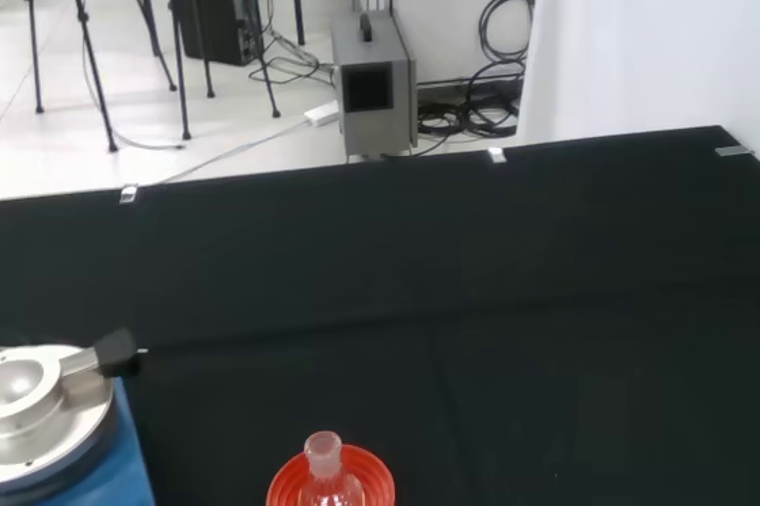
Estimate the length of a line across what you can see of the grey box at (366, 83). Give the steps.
True size ≈ 23.0 cm
Endpoints: (335, 86), (415, 80)
Apparent size = √((415 − 335)² + (86 − 80)²) = 80 px
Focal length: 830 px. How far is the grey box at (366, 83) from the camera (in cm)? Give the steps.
Distance from the camera = focal length × true size / apparent size = 830 × 23.0 / 80 = 238.6 cm
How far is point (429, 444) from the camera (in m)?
0.713
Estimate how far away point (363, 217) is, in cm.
102.3
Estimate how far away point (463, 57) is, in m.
2.763
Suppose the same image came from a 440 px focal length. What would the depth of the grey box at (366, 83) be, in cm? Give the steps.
Distance from the camera = focal length × true size / apparent size = 440 × 23.0 / 80 = 126.5 cm
